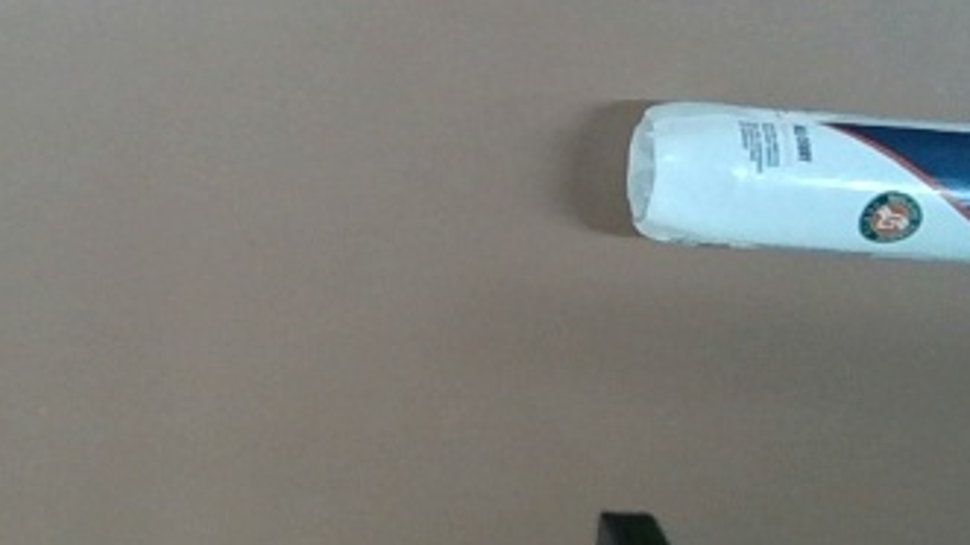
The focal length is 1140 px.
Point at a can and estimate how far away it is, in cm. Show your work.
Pixel: (725, 177)
Opposite edges: (856, 249), (865, 117)
Apparent size = √((865 - 856)² + (249 - 117)²) = 132 px
Physical size ≈ 6.7 cm
Distance = focal length · physical size / apparent size = 1140 · 6.7 / 132 = 57.9 cm
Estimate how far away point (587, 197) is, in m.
0.641
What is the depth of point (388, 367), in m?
0.662
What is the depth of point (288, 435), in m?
0.671
